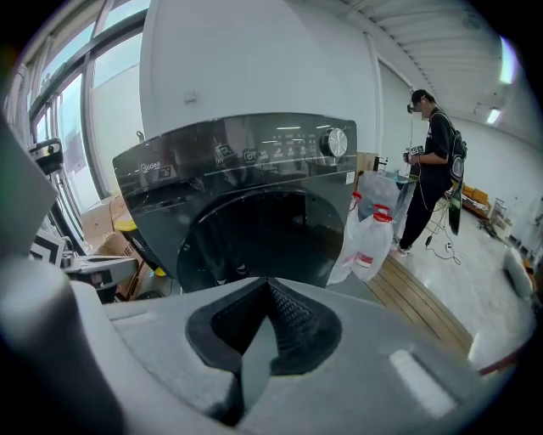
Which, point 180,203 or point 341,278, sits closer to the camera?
point 180,203

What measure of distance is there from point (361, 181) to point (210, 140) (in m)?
1.577

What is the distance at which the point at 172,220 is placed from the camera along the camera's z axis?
23.2 cm

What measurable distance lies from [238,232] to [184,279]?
0.185 m

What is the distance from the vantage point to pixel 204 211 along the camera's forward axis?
237mm

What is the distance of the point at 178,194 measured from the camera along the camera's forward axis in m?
0.214

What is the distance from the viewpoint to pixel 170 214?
225mm

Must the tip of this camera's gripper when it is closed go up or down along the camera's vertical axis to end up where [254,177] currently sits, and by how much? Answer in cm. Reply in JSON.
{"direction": "up", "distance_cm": 12.4}

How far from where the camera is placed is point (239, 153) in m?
0.212

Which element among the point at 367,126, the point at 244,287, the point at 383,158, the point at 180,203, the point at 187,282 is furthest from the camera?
the point at 383,158

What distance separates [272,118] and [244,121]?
2.03 inches

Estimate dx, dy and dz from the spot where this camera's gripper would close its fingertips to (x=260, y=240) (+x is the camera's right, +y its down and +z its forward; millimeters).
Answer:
(-14, 5, 176)

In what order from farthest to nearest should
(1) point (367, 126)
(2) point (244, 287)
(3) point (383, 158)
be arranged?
(3) point (383, 158)
(1) point (367, 126)
(2) point (244, 287)

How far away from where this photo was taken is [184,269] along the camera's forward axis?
24.6cm

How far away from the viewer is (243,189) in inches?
9.49

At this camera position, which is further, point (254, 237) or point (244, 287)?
point (254, 237)

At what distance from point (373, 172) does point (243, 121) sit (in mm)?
1566

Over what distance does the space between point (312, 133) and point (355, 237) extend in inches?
21.40

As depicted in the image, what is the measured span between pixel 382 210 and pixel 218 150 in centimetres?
88.9

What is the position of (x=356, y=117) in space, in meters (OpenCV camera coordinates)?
(0.905, -1.000, 0.982)

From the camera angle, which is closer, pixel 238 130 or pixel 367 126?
pixel 238 130

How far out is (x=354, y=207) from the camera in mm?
561

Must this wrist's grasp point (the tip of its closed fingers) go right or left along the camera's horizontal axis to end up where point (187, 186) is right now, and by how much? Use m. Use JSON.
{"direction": "left", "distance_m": 0.146}

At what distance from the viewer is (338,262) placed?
0.599m

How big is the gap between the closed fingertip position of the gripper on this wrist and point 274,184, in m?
0.188

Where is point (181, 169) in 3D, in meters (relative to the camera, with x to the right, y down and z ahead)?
(-0.158, -0.080, 0.197)

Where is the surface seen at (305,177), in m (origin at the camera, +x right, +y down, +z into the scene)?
(0.080, -0.080, 0.270)
